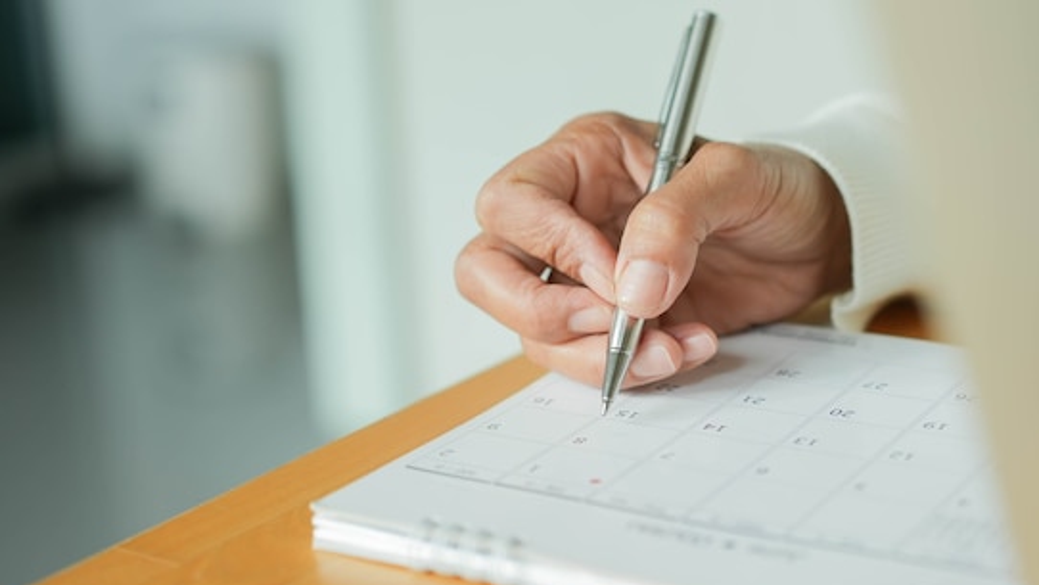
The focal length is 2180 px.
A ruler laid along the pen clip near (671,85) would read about 4.1 cm.
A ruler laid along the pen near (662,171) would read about 12.8 cm.
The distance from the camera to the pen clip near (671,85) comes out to 68.4 cm.
